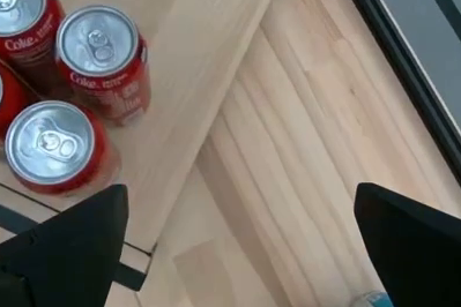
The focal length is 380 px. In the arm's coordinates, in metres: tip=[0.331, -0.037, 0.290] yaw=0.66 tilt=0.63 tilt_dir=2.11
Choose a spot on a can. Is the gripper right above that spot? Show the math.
Can: pixel (102, 47)
Where the gripper would land: (195, 224)
Offset right in the picture: about -0.075 m
Offset up in the picture: about 0.112 m
Picture right, in the arm's axes = (cos(yaw), sin(yaw)) = (cos(0.66), sin(0.66)) = (0.790, 0.613)
Picture up, in the arm's axes = (-sin(yaw), cos(yaw)) = (-0.613, 0.790)
Move = offset right * picture right + offset up * picture up = -0.075 * (0.790, 0.613) + 0.112 * (-0.613, 0.790) = (-0.128, 0.043) m
New position = tip + move = (0.331, -0.037) + (-0.128, 0.043) = (0.203, 0.006) m
Distance to move = sqrt((-0.128)^2 + 0.043^2) = 0.135 m
Lined up (within 0.02 m)? 0.135 >= 0.02, so no
